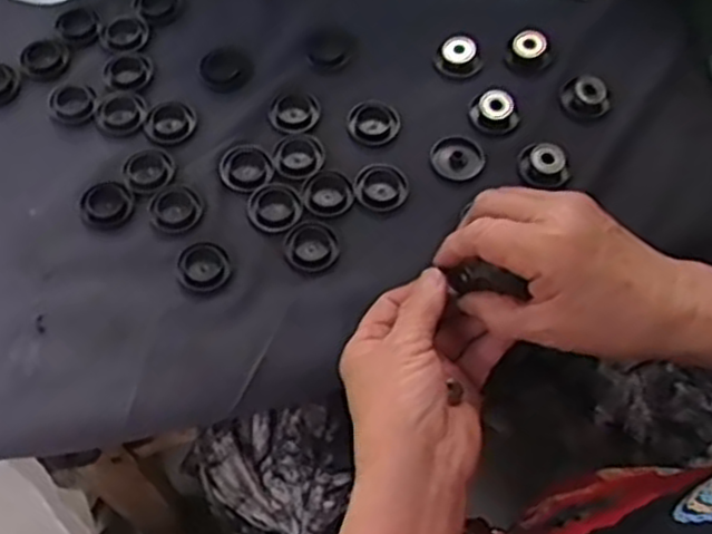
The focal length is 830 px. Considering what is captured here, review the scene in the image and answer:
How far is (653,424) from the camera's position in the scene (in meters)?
0.563

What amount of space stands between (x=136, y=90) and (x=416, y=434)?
31.3 centimetres

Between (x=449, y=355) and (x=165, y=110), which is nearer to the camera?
(x=449, y=355)

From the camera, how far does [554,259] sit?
0.390 m

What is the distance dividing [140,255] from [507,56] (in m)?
0.287

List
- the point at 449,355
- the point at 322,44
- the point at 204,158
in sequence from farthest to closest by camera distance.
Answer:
the point at 322,44, the point at 204,158, the point at 449,355

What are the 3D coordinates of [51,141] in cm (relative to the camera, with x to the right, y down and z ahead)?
(-20.1, -8.3, 54.1)

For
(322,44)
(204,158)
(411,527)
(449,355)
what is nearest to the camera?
(411,527)

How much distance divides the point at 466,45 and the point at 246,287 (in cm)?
23.1

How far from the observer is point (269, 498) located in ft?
1.829

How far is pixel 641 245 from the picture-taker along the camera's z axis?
41.9 cm

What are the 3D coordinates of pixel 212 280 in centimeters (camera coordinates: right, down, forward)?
(-8.7, 0.8, 49.9)

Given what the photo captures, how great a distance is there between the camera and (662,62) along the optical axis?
585mm

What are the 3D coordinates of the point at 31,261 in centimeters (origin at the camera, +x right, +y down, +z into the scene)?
(-19.8, -0.3, 49.9)

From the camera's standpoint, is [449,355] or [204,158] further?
[204,158]

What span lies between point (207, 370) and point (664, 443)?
0.309m

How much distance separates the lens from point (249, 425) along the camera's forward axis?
1.757 feet

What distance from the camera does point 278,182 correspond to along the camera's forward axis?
53.6 cm

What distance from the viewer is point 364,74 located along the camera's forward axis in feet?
1.892

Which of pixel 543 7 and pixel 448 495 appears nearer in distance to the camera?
pixel 448 495

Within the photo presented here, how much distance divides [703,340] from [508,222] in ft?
0.354

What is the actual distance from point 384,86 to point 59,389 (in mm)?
290

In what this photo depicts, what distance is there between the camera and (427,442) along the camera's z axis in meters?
0.398
